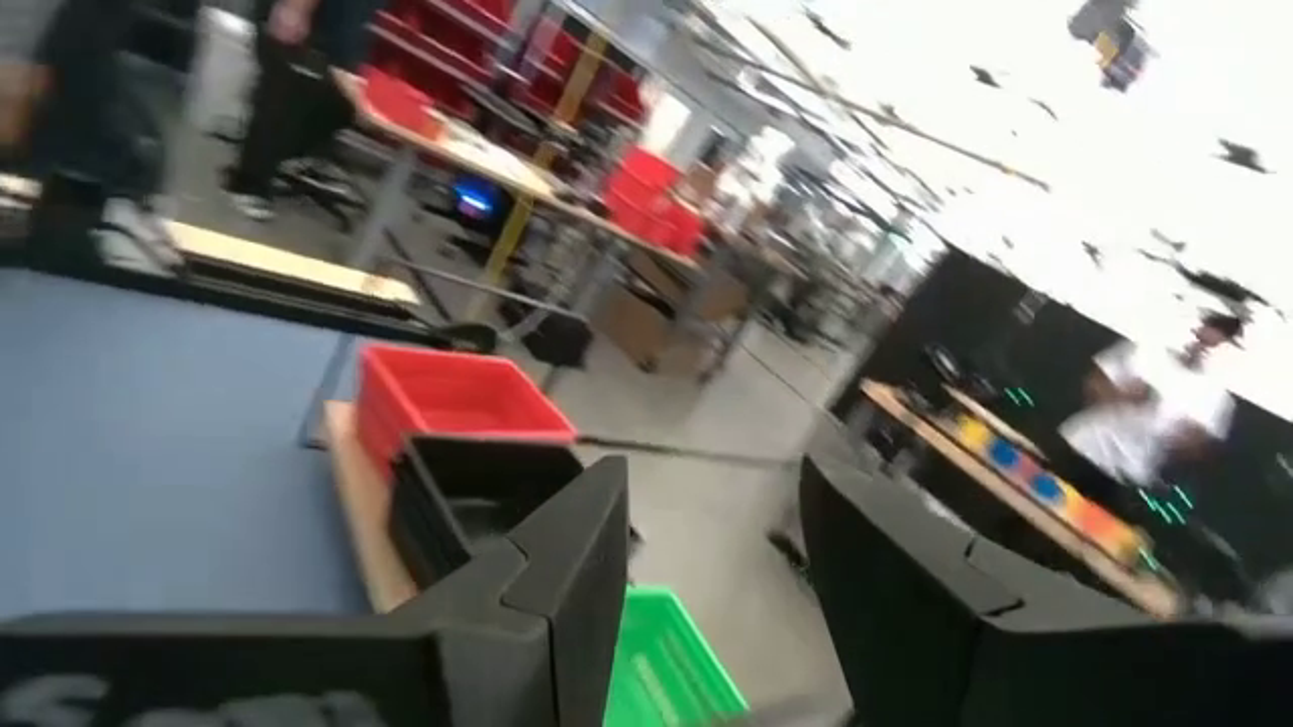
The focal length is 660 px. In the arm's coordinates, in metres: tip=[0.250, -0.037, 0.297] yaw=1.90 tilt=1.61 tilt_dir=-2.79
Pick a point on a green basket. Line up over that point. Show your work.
Green basket: at (671, 685)
Going straight down, the gripper lands: below the picture
Offset right in the picture ≈ 0.134 m
Offset up in the picture ≈ 0.233 m
Picture right, in the arm's axes = (cos(yaw), sin(yaw)) = (cos(1.90), sin(1.90)) = (-0.323, 0.946)
Picture up, in the arm's axes = (-sin(yaw), cos(yaw)) = (-0.946, -0.323)
Move = offset right × picture right + offset up × picture up = 0.134 × (-0.323, 0.946) + 0.233 × (-0.946, -0.323) = (-0.264, 0.052) m
Goal = tip + move = (0.250, -0.037) + (-0.264, 0.052) = (-0.014, 0.015) m
Length of the move = √((-0.264)² + 0.052²) = 0.269 m
Lined up already (within 0.02 m)? 0.269 ≥ 0.02, so no
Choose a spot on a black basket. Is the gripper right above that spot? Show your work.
Black basket: at (473, 483)
Going straight down, the gripper lands: below the picture
Offset right in the picture ≈ -0.036 m
Offset up in the picture ≈ 0.322 m
Picture right, in the arm's axes = (cos(yaw), sin(yaw)) = (cos(1.90), sin(1.90)) = (-0.323, 0.946)
Picture up, in the arm's axes = (-sin(yaw), cos(yaw)) = (-0.946, -0.323)
Move = offset right × picture right + offset up × picture up = -0.036 × (-0.323, 0.946) + 0.322 × (-0.946, -0.323) = (-0.293, -0.138) m
Goal = tip + move = (0.250, -0.037) + (-0.293, -0.138) = (-0.043, -0.175) m
Length of the move = √((-0.293)² + (-0.138)²) = 0.324 m
Lined up (within 0.02 m)? 0.324 ≥ 0.02, so no
